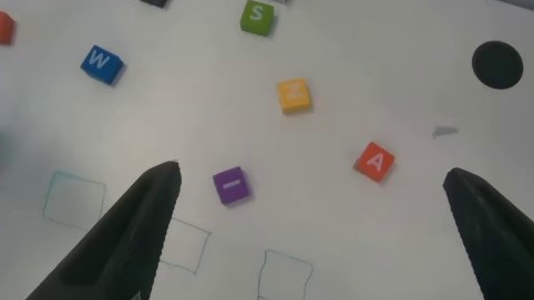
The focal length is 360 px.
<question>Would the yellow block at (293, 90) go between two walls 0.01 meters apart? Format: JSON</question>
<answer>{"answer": false}</answer>
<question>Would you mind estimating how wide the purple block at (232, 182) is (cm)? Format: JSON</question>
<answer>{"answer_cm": 3.0}</answer>
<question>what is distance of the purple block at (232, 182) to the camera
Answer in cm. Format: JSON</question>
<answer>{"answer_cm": 35.8}</answer>
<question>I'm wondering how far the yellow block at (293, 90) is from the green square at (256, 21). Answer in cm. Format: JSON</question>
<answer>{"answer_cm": 8.8}</answer>
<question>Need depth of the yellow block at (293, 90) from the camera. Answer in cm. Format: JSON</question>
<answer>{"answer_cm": 37.5}</answer>
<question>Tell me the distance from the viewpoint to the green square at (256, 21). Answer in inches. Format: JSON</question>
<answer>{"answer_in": 15.2}</answer>
